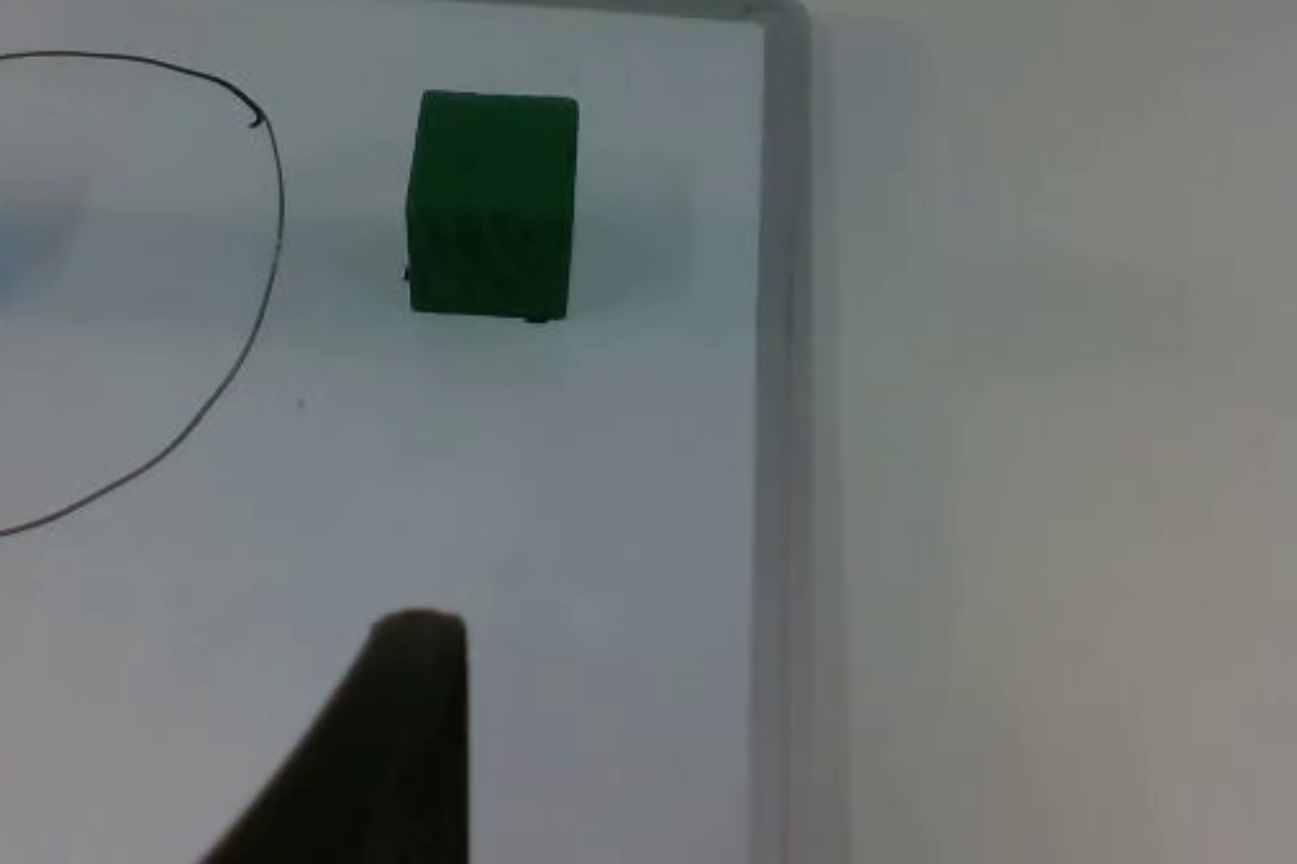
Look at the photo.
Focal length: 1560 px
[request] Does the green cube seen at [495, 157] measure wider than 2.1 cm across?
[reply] Yep
